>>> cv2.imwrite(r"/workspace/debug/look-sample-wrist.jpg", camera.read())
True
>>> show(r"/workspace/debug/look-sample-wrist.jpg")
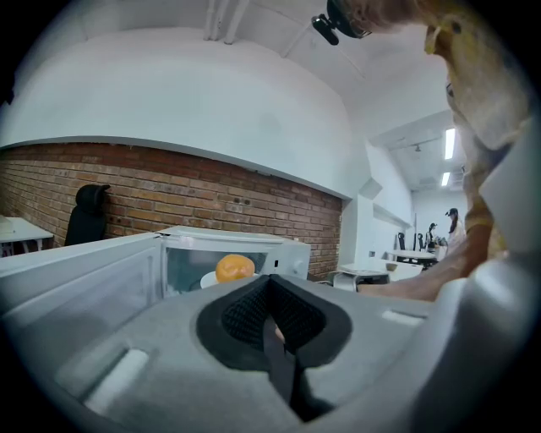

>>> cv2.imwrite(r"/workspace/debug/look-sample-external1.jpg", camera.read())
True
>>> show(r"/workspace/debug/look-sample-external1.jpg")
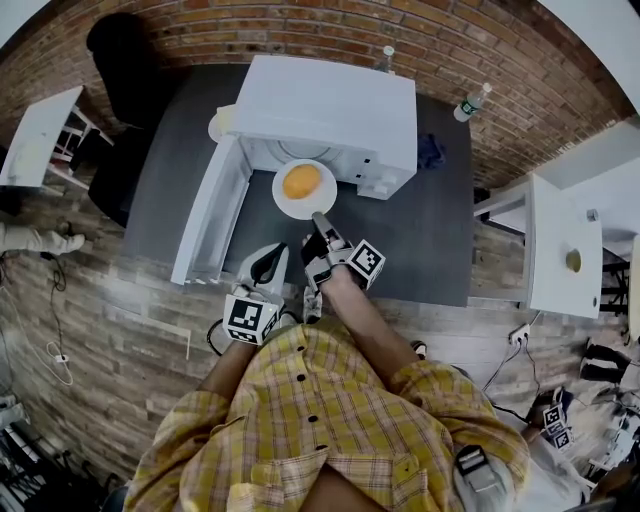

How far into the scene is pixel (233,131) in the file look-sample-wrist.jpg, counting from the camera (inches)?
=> 26.9
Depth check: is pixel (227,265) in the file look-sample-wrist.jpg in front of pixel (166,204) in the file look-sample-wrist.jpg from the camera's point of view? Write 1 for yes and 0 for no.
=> 1
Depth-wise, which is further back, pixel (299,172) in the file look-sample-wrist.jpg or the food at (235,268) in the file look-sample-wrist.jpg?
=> pixel (299,172) in the file look-sample-wrist.jpg
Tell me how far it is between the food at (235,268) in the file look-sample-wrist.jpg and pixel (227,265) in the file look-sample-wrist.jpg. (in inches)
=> 0.6
